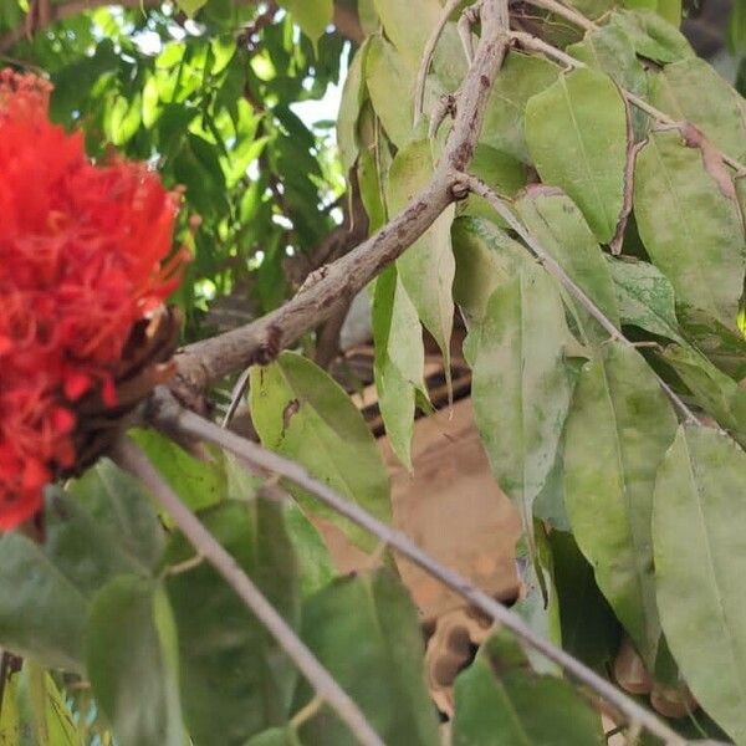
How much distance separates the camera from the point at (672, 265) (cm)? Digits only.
89.9
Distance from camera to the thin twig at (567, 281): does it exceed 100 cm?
No.
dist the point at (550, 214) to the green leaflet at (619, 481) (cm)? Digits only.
14.2
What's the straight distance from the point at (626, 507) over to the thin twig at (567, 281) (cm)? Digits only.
10.4
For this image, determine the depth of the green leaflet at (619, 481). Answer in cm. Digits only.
77.8
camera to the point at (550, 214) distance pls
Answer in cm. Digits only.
85.3
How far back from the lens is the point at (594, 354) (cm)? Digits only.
79.6
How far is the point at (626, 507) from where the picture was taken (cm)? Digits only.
77.5
